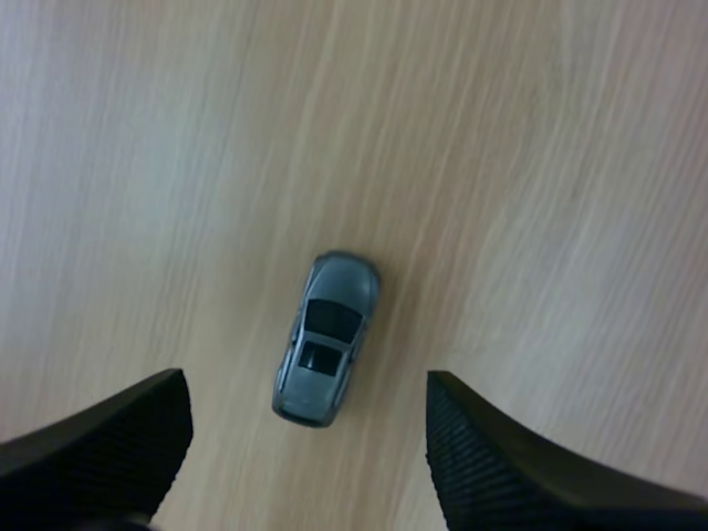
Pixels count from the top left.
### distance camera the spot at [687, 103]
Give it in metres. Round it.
0.15 m

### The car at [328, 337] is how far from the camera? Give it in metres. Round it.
0.16 m

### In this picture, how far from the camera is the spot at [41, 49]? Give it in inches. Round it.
7 in

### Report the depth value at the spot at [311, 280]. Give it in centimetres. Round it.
16 cm

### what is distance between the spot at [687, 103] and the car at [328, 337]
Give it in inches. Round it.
6 in

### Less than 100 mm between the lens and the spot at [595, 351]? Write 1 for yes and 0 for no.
0

